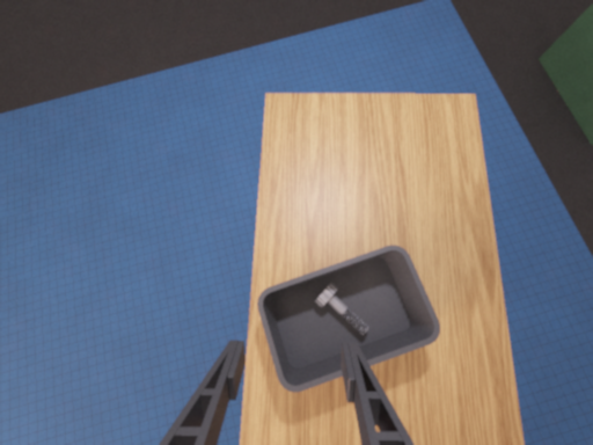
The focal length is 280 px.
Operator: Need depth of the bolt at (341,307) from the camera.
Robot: 397 mm
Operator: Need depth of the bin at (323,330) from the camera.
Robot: 416 mm
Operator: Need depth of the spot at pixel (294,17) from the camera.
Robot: 1425 mm
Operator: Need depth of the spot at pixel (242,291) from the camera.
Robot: 438 mm
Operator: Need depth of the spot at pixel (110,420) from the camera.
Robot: 402 mm
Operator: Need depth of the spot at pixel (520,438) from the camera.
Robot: 374 mm
